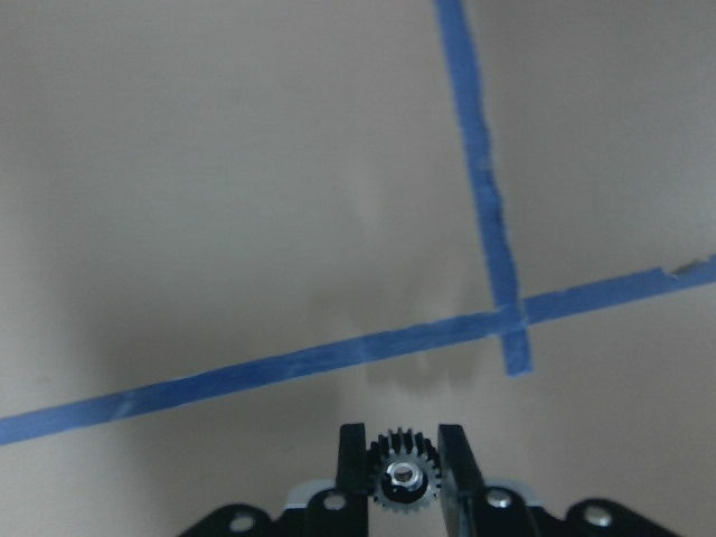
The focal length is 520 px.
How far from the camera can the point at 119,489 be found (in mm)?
190

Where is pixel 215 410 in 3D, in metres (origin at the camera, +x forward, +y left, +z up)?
(0.184, 0.052, -0.050)

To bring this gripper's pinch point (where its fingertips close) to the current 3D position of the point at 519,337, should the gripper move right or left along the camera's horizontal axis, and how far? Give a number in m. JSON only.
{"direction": "right", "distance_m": 0.043}

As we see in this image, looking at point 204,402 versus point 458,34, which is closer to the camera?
point 458,34

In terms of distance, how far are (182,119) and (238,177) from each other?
2.4 cm

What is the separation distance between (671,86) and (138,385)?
20.3 centimetres

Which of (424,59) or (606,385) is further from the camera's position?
(606,385)

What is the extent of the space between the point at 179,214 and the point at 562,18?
134 mm

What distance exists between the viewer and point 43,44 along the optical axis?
155 mm

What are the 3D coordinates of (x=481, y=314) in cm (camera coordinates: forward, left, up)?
(17.9, -4.2, -1.5)

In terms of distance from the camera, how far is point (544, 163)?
0.17 metres

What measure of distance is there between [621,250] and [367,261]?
0.09 m

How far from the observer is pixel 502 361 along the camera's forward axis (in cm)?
18.3

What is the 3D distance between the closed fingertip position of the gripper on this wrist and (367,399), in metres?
0.03

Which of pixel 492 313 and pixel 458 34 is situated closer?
pixel 458 34

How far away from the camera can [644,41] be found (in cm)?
16.1

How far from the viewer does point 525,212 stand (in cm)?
17.2

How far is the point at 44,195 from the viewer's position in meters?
0.17

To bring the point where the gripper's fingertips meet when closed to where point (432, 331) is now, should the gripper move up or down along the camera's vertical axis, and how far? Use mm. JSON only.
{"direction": "up", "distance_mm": 36}

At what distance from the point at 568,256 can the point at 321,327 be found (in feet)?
0.29

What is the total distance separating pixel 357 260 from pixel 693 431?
0.14m

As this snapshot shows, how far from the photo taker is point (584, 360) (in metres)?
0.18

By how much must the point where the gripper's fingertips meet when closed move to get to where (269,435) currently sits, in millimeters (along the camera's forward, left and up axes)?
(27, 46, -2)

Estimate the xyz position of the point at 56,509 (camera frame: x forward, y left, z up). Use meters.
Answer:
(0.192, 0.113, -0.089)

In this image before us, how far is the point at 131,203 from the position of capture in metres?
0.17
